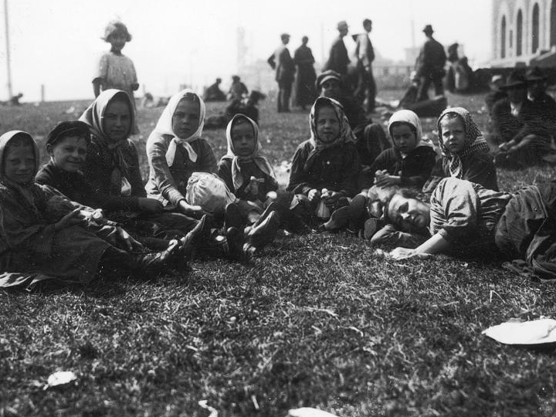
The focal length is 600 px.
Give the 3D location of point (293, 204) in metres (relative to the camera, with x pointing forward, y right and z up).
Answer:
(5.85, 0.15, 0.04)

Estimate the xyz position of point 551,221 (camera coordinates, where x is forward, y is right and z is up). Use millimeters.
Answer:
(4004, 1807, -84)

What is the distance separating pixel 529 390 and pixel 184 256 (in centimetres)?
258

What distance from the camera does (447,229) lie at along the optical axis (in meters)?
4.49

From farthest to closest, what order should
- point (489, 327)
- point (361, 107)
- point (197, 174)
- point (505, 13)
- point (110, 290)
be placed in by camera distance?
point (505, 13) > point (361, 107) > point (197, 174) > point (110, 290) > point (489, 327)

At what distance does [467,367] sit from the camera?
292 centimetres

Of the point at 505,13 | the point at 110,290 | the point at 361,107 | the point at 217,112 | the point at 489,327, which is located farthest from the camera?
the point at 505,13

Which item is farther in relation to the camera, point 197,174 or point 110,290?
point 197,174

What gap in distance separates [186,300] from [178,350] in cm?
72

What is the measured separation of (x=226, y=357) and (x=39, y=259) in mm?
1845

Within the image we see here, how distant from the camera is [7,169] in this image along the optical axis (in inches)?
165

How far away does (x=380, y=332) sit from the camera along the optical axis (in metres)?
3.32

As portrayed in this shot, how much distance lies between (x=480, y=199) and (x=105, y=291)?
2.80 meters

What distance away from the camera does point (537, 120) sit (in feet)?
30.6

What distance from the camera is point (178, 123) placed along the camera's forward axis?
6029 millimetres

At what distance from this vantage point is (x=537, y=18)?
33605mm

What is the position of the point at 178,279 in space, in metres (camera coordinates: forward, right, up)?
(4.29, -0.71, -0.50)

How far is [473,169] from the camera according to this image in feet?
16.5

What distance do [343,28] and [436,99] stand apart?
10.6ft

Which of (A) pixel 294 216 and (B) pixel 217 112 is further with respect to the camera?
(B) pixel 217 112

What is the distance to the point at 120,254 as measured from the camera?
433 centimetres

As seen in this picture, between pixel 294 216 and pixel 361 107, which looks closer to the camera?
pixel 294 216

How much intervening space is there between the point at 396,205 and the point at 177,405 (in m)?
3.03
